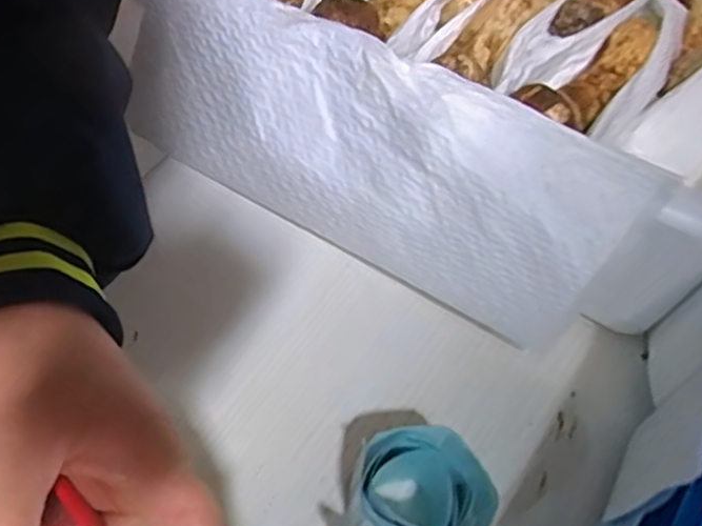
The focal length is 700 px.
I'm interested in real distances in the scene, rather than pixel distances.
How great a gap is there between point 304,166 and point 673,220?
0.155 metres

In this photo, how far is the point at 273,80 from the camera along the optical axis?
33.6 cm

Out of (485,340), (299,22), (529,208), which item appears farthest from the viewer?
(485,340)

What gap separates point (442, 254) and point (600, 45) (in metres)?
0.137

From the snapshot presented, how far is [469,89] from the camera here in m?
0.316

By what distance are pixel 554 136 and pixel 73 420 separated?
21.8 cm

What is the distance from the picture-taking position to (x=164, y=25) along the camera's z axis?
1.177 ft

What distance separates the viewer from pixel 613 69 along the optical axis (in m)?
0.357

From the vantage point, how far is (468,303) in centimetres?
33.8

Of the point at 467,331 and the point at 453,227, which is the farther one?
the point at 467,331

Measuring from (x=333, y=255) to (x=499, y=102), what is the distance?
4.67 inches

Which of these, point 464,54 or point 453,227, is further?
point 464,54

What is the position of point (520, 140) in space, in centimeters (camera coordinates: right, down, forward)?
(6.7, -5.0, 30.3)

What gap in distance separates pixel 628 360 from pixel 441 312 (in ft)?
0.292

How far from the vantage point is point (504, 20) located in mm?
363

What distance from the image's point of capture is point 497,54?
359mm

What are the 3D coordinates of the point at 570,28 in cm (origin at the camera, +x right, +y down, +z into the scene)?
(10.5, -11.6, 37.0)

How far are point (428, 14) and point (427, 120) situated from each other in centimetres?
10.0

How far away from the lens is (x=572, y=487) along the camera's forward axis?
12.84 inches

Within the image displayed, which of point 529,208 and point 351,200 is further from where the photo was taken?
point 351,200

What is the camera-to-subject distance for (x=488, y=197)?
30.4 centimetres

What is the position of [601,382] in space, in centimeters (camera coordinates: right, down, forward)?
(11.5, 5.6, 35.9)

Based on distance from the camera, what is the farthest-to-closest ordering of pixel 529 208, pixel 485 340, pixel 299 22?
pixel 485 340 → pixel 299 22 → pixel 529 208
